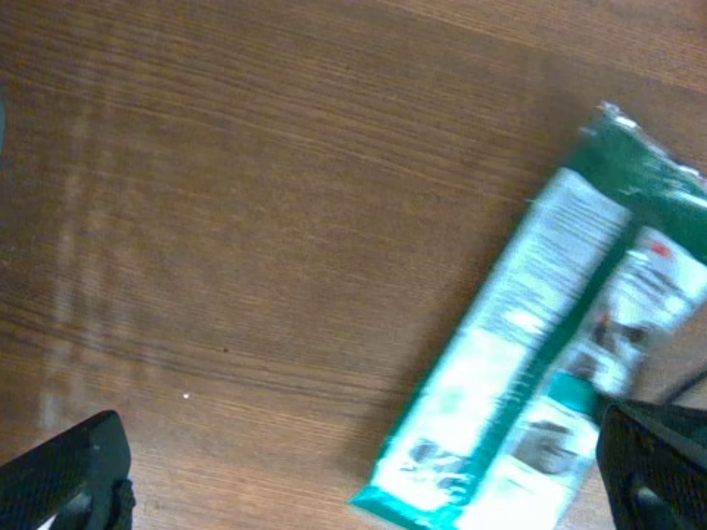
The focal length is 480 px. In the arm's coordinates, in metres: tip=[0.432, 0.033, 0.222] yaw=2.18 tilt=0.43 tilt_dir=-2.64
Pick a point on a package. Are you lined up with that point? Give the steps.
Package: pixel (628, 240)
Where the gripper would land: (347, 303)
Gap right in the picture ≈ 0.187 m
Gap up in the picture ≈ 0.045 m
Picture right, in the arm's axes = (cos(yaw), sin(yaw)) = (cos(2.18), sin(2.18)) = (-0.572, 0.820)
Picture up, in the arm's axes = (-sin(yaw), cos(yaw)) = (-0.820, -0.572)
Move = gap right × picture right + gap up × picture up = 0.187 × (-0.572, 0.820) + 0.045 × (-0.820, -0.572) = (-0.144, 0.128) m
Target = tip + move = (0.432, 0.033) + (-0.144, 0.128) = (0.288, 0.161) m
Length of the move = √((-0.144)² + 0.128²) = 0.193 m
Lined up (within 0.02 m)? 0.193 ≥ 0.02, so no
